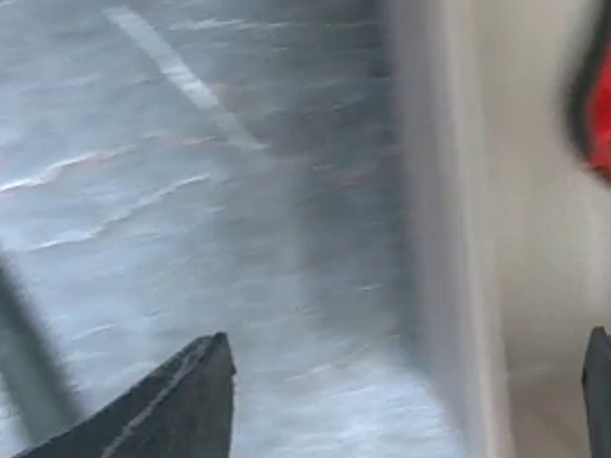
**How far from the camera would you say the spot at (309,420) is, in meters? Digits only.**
0.338

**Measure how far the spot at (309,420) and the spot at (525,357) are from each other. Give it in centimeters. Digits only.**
8.3

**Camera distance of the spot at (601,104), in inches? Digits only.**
12.5

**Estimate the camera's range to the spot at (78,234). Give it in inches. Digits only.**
12.4

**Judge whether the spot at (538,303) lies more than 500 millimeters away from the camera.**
no

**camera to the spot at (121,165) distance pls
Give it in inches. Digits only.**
12.4

